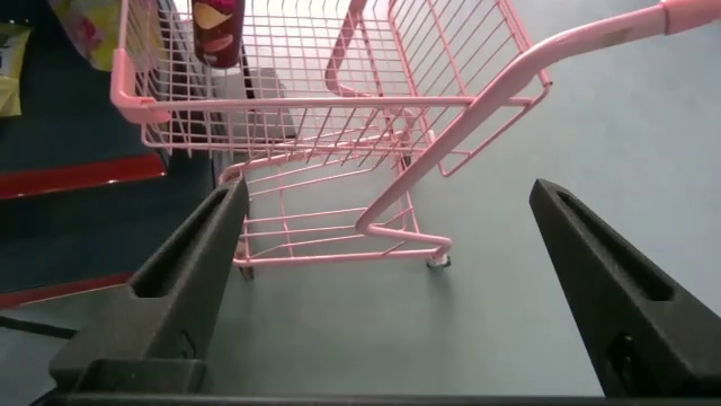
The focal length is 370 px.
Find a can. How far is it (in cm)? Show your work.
Pixel: (217, 32)
Endpoints: (194, 34), (241, 34)
Size in the image = 241 - 194 = 47 px
Actual size: about 6.2 cm
Distance from the camera = focal length * actual size / size in the image = 370 * 6.2 / 47 = 48.8 cm
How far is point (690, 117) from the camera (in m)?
1.576
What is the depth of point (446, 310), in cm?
109.5
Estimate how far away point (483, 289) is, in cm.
114.2
